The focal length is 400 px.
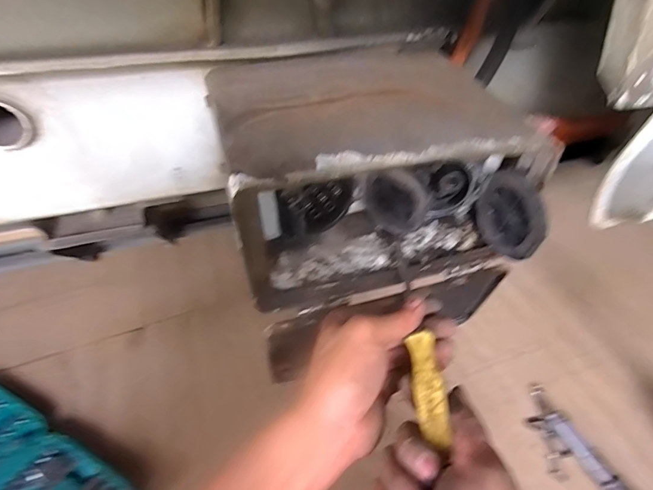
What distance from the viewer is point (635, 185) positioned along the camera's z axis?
1.475ft

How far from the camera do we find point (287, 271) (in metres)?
0.352

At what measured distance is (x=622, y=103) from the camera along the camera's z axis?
26.7 centimetres

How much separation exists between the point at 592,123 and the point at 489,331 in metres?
0.420

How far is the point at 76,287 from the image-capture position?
2.999ft

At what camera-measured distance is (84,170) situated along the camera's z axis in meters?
0.404

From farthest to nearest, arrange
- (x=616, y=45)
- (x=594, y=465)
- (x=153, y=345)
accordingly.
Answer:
1. (x=153, y=345)
2. (x=594, y=465)
3. (x=616, y=45)

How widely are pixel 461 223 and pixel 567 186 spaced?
1.929 feet

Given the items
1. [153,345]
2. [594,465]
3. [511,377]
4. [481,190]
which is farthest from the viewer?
[153,345]

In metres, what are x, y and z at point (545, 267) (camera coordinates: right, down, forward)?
(0.505, 0.051, 0.870)

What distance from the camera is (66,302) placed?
0.899 m

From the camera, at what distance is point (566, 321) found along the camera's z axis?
2.580 ft

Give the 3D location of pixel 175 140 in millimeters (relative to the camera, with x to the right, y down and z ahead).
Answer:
(-149, -105, 411)

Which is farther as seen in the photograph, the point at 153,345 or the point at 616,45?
the point at 153,345

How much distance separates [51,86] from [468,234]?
1.267ft

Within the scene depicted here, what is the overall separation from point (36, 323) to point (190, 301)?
0.318m

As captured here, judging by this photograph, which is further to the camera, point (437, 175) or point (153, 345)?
point (153, 345)

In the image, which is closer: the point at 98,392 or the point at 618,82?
the point at 618,82

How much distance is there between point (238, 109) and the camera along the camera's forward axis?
12.15 inches

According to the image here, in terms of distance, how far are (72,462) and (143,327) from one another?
0.869ft

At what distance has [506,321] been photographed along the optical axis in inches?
30.98

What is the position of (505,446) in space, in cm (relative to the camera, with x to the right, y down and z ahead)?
(28.7, 32.1, 61.1)

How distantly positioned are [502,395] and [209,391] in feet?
1.702
